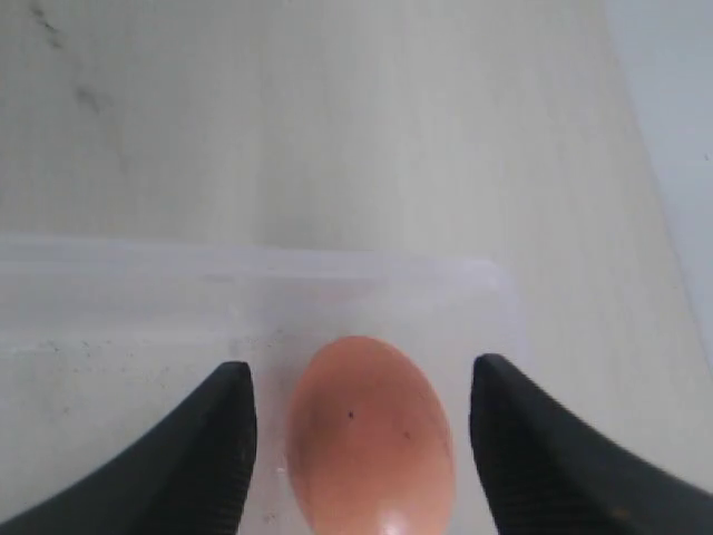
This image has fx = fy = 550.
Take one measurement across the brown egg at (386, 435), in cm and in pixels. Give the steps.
Physical span ≈ 4.2 cm
Opposite edges: (287, 435), (450, 435)
Span in the image = 450 - 287 = 163 px
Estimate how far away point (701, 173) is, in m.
0.329
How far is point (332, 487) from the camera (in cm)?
12.6
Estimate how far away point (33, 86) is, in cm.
15.3
